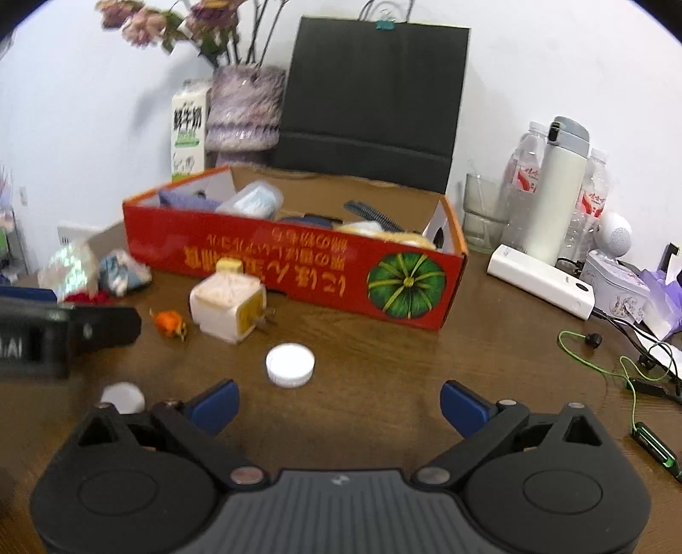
Prompt: Which of the white bottle cap located at (290, 365) and the spot at pixel (343, 180) is at the greater distance from the camera?
Response: The spot at pixel (343, 180).

Prompt: Next, the distance between the white plug adapter located at (225, 305) and the white bottle cap located at (290, 365). Measure in inches.
Response: Roughly 2.3 inches.

Prompt: What's the extra depth of the red cardboard box located at (298, 272) beyond the white plug adapter located at (225, 305) in inches?
Response: Roughly 2.0 inches.

Prompt: Camera distance of the spot at pixel (361, 394) in inches?
Response: Roughly 7.6 inches.

Prompt: Given 6.5 inches, is the spot at pixel (397, 291) nearer the camera than that?
Response: No.

Prompt: How far is the spot at pixel (556, 400) from me, looking through this camera in inches?
Response: Roughly 7.8 inches.

